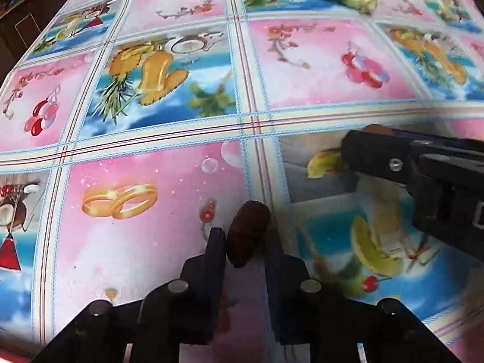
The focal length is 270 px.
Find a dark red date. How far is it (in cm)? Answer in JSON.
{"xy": [248, 238], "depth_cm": 11.6}
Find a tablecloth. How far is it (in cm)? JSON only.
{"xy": [144, 242], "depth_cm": 13.4}
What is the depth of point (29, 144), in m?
0.17
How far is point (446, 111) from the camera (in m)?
0.17
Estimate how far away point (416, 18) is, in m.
0.26
